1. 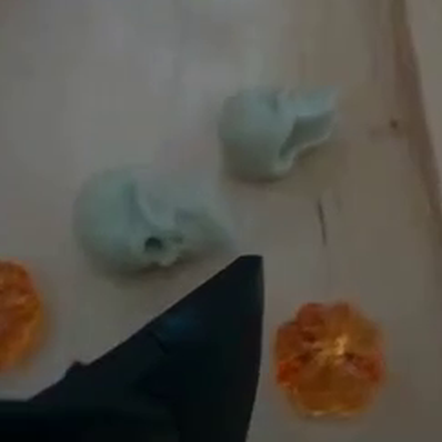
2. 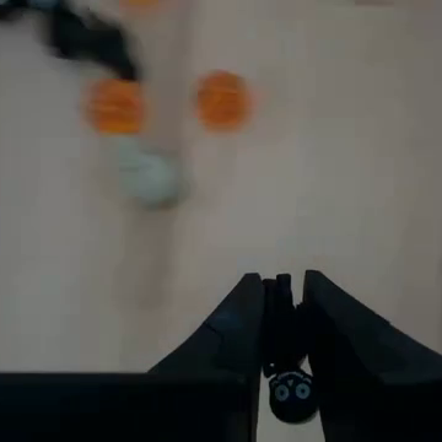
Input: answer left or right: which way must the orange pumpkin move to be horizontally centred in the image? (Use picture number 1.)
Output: left
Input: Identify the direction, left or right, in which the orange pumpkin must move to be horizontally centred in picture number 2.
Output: right
